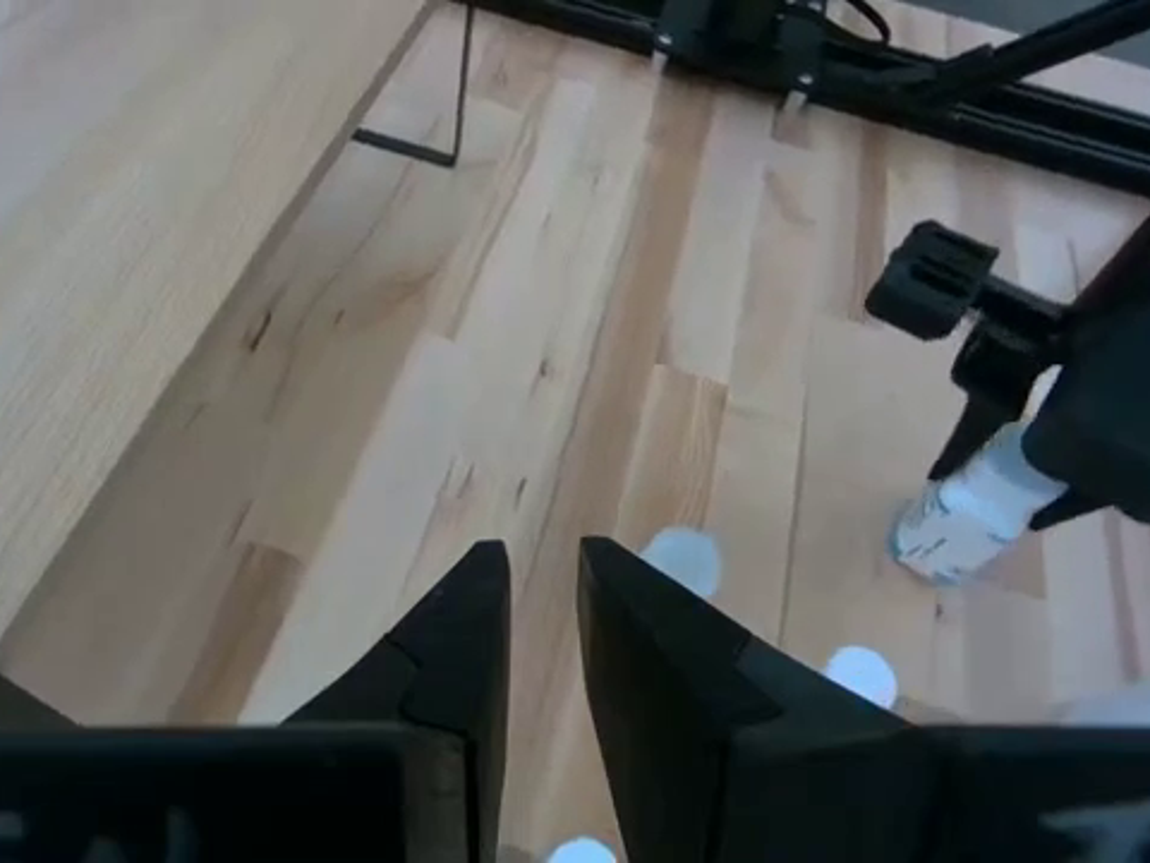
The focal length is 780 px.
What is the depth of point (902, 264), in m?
0.296
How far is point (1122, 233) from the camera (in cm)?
54.8
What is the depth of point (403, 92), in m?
0.550
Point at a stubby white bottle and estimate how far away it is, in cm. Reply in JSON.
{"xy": [966, 518], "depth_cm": 33.4}
